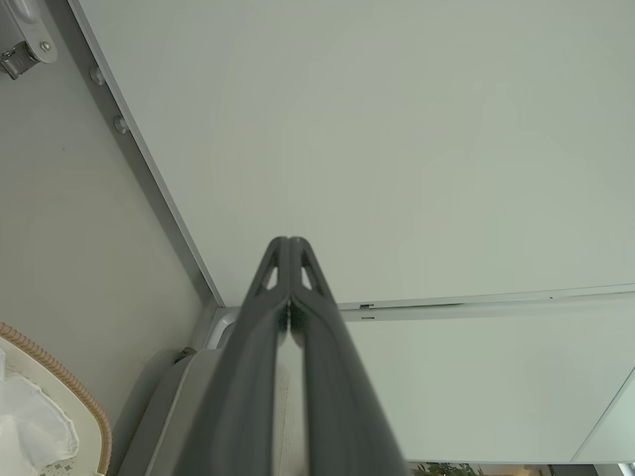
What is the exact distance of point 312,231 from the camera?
728mm

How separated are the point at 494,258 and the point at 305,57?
558 mm

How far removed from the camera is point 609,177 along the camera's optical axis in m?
0.600

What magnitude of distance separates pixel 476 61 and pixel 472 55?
0.037ft

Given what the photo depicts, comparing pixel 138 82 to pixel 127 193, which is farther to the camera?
pixel 127 193

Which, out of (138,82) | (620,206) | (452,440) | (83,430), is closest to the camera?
(83,430)

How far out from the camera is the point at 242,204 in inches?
27.29

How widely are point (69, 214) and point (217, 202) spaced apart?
0.275m

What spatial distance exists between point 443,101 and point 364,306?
1.754 ft

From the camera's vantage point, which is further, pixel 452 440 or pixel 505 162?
pixel 452 440

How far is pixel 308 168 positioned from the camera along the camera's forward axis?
0.635 metres

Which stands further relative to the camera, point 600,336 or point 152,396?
point 600,336

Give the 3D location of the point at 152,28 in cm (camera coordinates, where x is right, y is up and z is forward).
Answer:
(-25.7, 33.0, 48.2)

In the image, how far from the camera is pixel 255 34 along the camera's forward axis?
0.491 meters

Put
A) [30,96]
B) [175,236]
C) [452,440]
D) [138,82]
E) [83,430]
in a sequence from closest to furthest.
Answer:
[83,430] → [30,96] → [138,82] → [175,236] → [452,440]

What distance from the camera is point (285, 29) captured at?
486 mm

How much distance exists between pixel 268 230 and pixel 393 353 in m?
0.522

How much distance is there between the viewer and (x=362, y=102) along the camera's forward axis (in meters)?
0.549

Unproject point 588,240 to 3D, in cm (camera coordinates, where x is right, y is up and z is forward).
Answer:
(52.4, -0.4, 69.1)

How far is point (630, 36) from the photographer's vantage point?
464mm

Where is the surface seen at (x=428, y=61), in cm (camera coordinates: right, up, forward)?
(16.4, 26.1, 50.4)

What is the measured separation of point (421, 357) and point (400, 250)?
0.392 m

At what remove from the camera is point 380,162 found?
2.027ft
